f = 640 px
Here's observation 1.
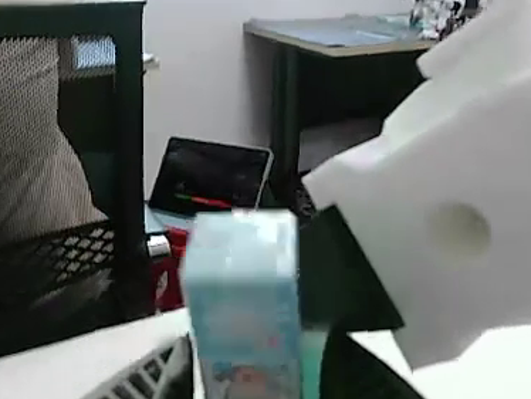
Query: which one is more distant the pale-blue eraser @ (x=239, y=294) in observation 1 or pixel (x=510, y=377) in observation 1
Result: pixel (x=510, y=377) in observation 1
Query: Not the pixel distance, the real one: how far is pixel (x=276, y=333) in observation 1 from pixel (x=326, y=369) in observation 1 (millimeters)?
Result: 20
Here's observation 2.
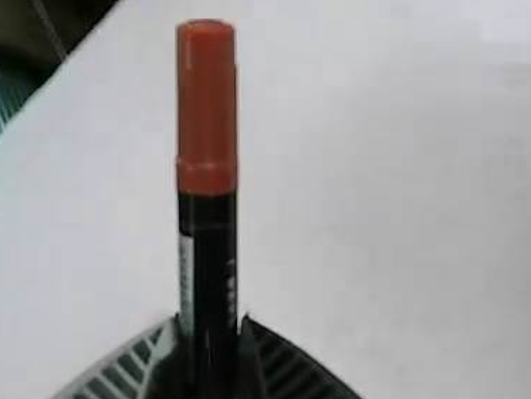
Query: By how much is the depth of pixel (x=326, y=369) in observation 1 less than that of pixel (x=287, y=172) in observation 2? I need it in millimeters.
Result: 251
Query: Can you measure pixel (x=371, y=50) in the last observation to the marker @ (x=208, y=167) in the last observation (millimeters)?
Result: 276
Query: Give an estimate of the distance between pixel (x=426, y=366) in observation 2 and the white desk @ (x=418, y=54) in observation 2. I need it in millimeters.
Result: 164
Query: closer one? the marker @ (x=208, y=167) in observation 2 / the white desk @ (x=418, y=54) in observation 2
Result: marker
